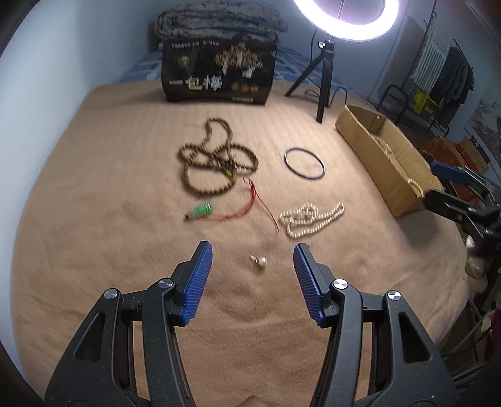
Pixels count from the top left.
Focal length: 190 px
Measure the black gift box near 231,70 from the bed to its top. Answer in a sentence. In this pose, the height of the black gift box near 231,70 is 0.128 m.
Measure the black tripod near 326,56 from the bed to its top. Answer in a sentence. The black tripod near 326,56 stands 0.170 m high.
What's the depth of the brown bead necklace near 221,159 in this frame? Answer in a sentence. The photo places the brown bead necklace near 221,159 at a depth of 0.266 m.
